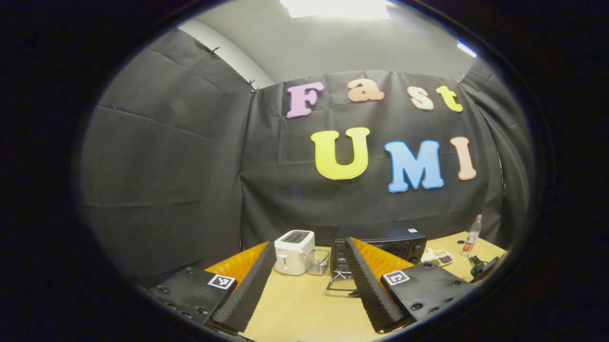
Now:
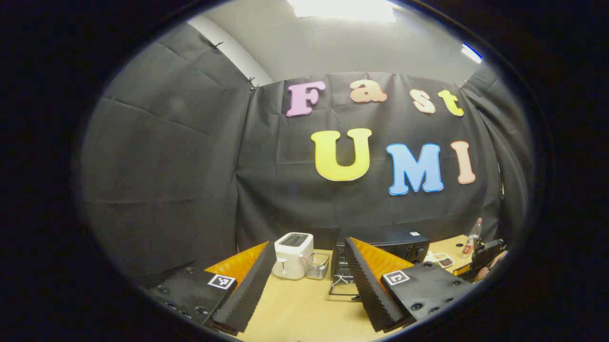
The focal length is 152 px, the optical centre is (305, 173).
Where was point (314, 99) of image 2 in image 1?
[313, 100]
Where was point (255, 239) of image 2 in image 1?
[260, 238]
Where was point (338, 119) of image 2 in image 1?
[337, 119]
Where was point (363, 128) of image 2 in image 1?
[361, 127]
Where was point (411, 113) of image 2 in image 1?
[409, 111]
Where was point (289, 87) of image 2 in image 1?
[288, 89]
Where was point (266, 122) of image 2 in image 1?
[267, 124]
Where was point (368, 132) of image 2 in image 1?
[366, 130]
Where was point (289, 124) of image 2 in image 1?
[289, 125]
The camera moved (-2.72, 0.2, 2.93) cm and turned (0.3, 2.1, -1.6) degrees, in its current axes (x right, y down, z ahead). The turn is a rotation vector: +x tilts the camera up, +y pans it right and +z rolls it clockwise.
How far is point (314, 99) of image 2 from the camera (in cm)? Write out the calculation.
In image 1: (313, 100)
Lens distortion: too large to triangulate
Depth by eye ≈ 98.2 cm
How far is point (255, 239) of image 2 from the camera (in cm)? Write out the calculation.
In image 1: (260, 238)
Lens distortion: too large to triangulate
Depth by eye ≈ 86.7 cm
